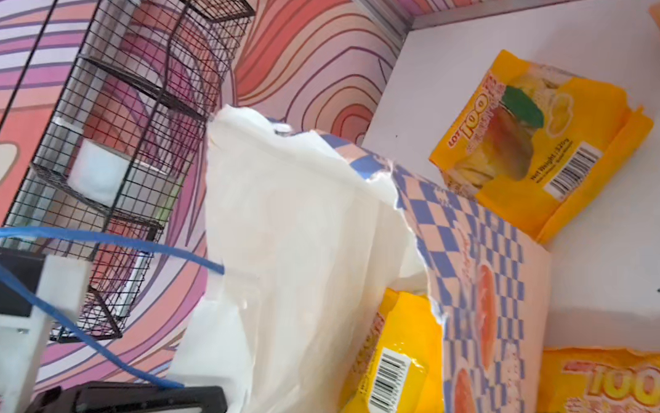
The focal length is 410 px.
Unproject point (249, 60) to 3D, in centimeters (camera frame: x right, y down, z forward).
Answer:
(-11.9, -19.6, 60.0)

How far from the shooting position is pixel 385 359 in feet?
0.866

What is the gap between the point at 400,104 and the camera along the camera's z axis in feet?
2.070

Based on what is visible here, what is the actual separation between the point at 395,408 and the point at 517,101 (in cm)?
29.7

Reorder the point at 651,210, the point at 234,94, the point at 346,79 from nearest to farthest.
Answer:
the point at 651,210 < the point at 234,94 < the point at 346,79

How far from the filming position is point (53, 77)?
0.467 meters

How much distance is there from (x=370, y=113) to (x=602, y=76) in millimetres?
374

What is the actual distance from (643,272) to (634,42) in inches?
8.45

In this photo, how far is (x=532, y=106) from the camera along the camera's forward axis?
1.301ft

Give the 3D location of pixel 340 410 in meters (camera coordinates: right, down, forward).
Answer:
(0.006, 0.130, 0.278)

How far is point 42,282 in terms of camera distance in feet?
0.672

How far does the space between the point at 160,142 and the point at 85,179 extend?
15.6cm

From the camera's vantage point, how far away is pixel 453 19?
2.085 ft

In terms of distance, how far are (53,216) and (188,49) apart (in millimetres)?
254

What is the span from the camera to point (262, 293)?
0.798 feet

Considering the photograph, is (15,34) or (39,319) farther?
(15,34)

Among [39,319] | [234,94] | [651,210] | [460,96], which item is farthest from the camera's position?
[234,94]

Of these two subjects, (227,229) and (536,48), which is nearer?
(227,229)

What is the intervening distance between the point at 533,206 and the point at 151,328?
0.517 metres

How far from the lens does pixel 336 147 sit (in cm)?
16.9

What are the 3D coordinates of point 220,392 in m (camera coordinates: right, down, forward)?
(-0.067, 0.106, 0.245)

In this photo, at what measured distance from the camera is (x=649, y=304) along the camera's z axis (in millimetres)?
330

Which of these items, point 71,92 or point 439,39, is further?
point 439,39
